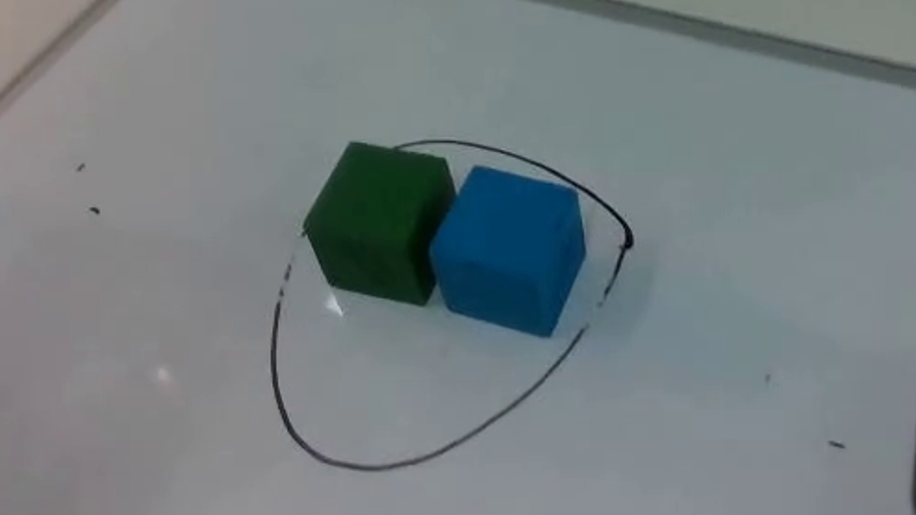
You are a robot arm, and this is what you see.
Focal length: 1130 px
<question>will need to grip the green cube, how wide is it
a: 27 mm
b: 54 mm</question>
<answer>b</answer>
